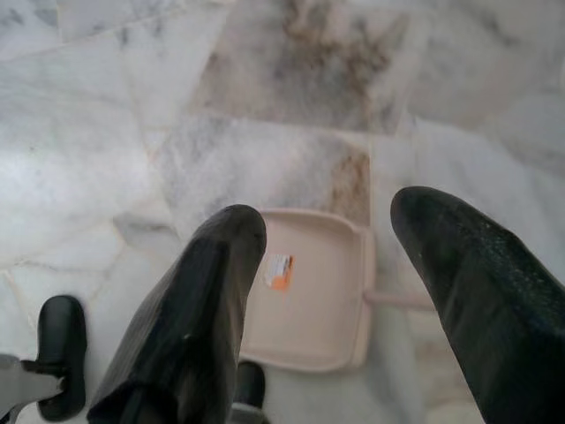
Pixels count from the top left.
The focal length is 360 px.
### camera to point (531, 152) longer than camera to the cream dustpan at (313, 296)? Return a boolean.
true

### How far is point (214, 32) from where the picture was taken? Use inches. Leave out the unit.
29.5

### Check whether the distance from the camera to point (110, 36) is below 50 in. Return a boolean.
true

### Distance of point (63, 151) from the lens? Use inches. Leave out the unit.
26.3

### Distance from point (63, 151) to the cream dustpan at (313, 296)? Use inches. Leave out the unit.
21.3

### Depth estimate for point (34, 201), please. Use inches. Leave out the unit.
25.4

